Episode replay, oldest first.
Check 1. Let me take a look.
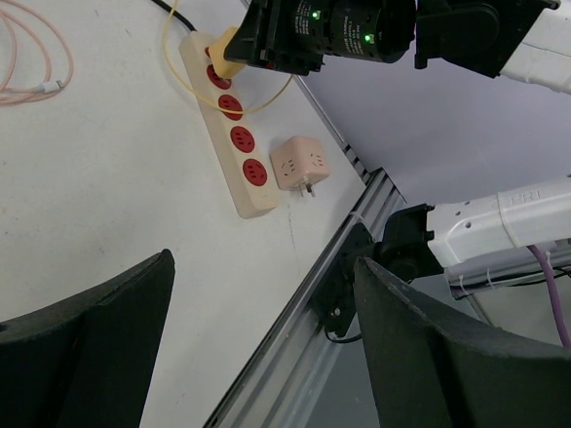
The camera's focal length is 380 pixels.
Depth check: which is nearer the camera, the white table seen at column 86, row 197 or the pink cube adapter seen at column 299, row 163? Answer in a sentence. Of the white table seen at column 86, row 197 and the pink cube adapter seen at column 299, row 163, the shallower in depth is the white table.
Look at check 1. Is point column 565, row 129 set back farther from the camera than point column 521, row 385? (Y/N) Y
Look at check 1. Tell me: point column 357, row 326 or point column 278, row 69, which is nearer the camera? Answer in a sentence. Of point column 278, row 69 and point column 357, row 326, the one nearer the lens is point column 278, row 69.
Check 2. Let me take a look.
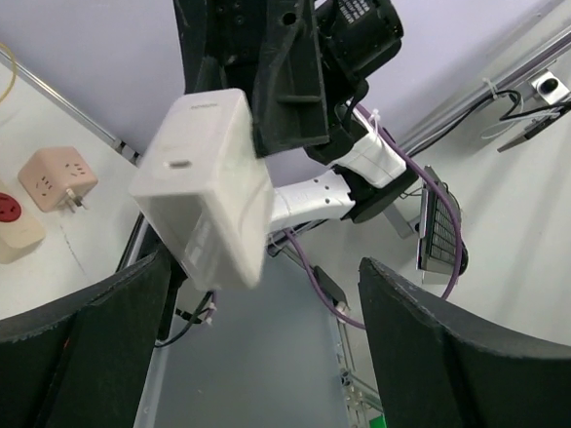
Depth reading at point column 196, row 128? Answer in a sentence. Measured from the camera, point column 196, row 128 is 126 millimetres away.
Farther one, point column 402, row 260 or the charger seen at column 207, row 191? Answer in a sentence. When point column 402, row 260 and the charger seen at column 207, row 191 are compared by camera distance, the farther is point column 402, row 260.
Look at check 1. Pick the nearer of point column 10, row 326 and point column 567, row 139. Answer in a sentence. In the comparison between point column 10, row 326 and point column 567, row 139, the closer to the camera is point column 10, row 326.
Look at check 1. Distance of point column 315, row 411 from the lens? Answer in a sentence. Measured from the camera, point column 315, row 411 is 433 millimetres away.
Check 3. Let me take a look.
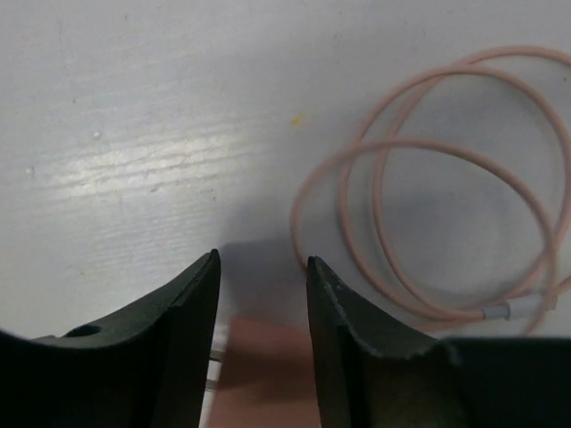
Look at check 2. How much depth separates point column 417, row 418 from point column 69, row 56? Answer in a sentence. Point column 69, row 56 is farther from the camera than point column 417, row 418 by 536 millimetres.
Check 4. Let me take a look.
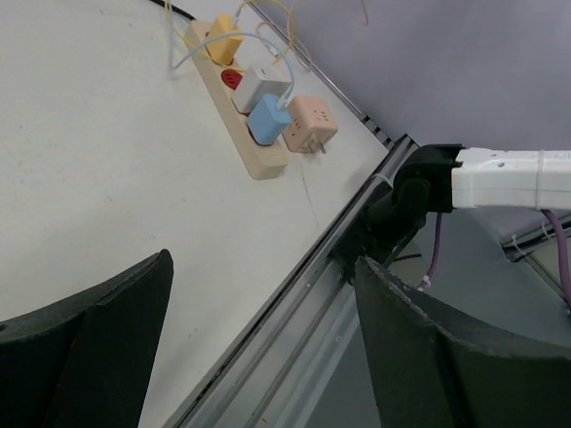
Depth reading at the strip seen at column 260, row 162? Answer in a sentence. The photo places the strip seen at column 260, row 162 at a depth of 460 millimetres.
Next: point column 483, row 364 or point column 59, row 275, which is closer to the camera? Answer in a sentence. Looking at point column 483, row 364 and point column 59, row 275, the camera sits closer to point column 483, row 364.
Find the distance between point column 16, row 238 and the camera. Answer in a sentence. Measured from the camera, point column 16, row 238 is 304 millimetres away.
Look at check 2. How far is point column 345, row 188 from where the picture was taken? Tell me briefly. Point column 345, row 188 sits 551 millimetres from the camera.
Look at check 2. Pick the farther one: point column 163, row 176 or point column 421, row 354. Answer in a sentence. Of the two, point column 163, row 176 and point column 421, row 354, the farther is point column 163, row 176.
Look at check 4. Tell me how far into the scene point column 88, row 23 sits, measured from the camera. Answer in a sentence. Point column 88, row 23 has a depth from the camera of 460 millimetres.
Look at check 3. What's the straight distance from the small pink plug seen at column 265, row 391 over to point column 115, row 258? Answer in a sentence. The distance of the small pink plug seen at column 265, row 391 from point column 115, row 258 is about 82 millimetres.
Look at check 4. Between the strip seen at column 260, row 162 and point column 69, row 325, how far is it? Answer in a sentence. The actual distance between point column 69, row 325 and the strip seen at column 260, row 162 is close to 393 millimetres.
